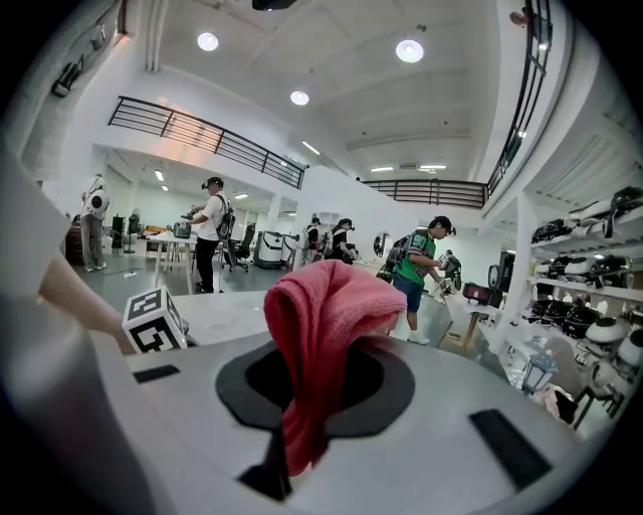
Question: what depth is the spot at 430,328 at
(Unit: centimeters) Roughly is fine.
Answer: The spot at 430,328 sits about 203 centimeters away.

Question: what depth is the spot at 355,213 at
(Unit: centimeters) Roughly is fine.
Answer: The spot at 355,213 sits about 359 centimeters away.

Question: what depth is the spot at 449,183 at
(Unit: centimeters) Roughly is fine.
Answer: The spot at 449,183 sits about 344 centimeters away.

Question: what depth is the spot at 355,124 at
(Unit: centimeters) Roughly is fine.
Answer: The spot at 355,124 sits about 443 centimeters away.

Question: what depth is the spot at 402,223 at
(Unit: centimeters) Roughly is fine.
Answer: The spot at 402,223 sits about 301 centimeters away.

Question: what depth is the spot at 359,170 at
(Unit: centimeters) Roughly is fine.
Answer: The spot at 359,170 sits about 715 centimeters away.

